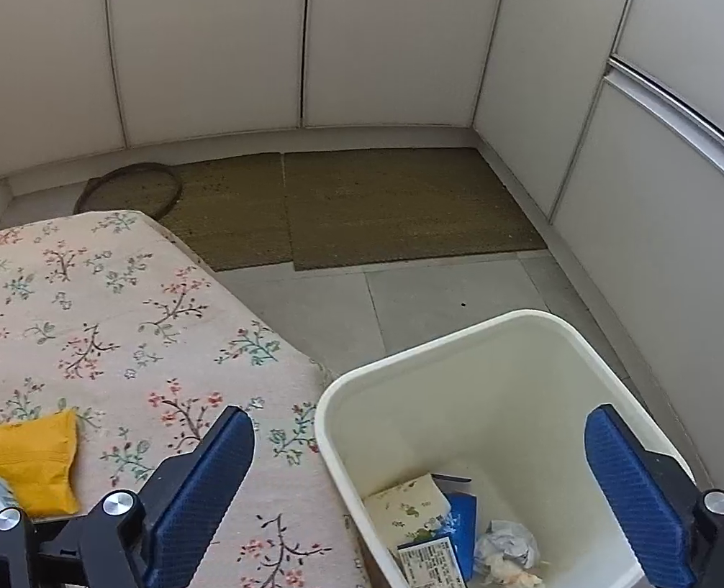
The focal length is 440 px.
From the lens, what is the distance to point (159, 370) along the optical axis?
301 mm

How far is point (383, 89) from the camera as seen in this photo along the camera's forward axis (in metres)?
0.91

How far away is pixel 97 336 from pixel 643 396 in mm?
712

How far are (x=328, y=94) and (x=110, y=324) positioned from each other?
736 millimetres

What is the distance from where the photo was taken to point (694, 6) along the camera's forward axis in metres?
0.33

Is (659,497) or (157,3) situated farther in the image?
(157,3)

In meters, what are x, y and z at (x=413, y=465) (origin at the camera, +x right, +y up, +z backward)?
(0.052, -0.184, -0.451)

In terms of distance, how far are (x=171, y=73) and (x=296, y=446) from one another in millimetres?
824

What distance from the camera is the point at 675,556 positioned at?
0.05 meters

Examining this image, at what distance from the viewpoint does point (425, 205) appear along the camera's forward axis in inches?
35.56

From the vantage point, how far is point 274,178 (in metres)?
0.94

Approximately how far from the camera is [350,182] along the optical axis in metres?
0.94

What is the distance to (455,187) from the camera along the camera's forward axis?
957 mm

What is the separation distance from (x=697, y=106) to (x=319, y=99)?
2.415ft

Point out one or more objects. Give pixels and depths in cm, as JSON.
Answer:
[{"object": "crumpled wrapper", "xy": [505, 547], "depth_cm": 39.2}]

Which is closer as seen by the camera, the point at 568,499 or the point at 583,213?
the point at 568,499

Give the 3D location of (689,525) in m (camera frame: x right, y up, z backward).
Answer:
(0.057, -0.043, -0.055)

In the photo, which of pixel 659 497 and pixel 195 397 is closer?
pixel 659 497
